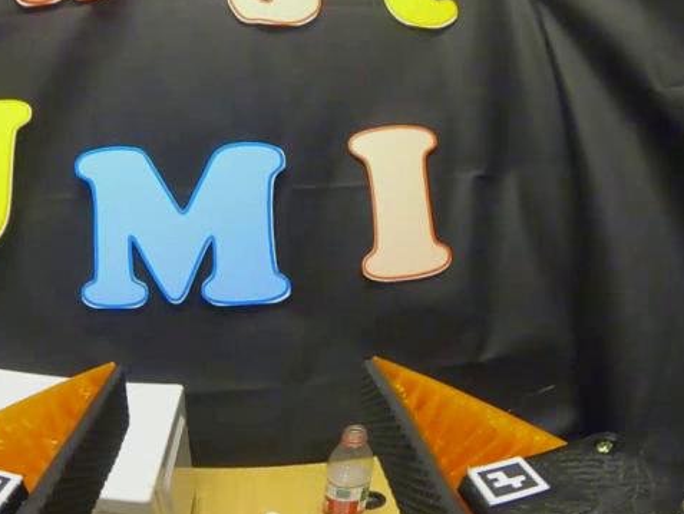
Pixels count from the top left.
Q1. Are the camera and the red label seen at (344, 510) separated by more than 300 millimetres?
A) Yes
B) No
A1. A

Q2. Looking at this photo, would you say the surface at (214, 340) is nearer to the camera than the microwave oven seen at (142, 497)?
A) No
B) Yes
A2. A

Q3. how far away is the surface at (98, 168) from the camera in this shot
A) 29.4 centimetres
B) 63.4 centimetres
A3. B

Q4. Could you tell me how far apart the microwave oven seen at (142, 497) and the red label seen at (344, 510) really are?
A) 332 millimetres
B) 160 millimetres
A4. A

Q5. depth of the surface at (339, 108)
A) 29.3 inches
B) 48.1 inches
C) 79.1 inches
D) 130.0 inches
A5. A

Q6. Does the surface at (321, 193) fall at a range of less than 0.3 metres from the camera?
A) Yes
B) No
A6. B

